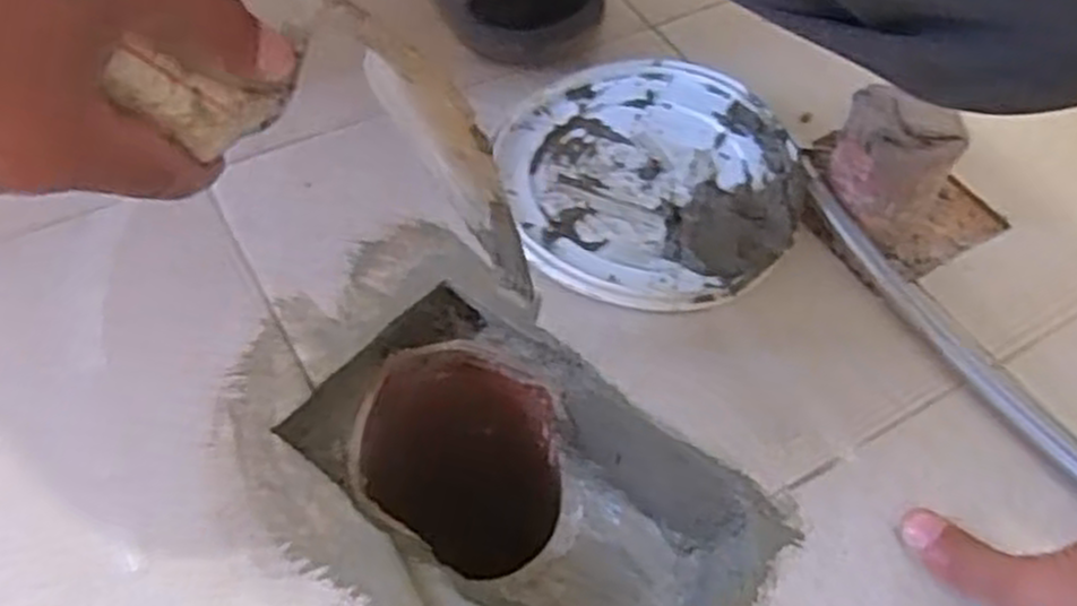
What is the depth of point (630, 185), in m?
0.477
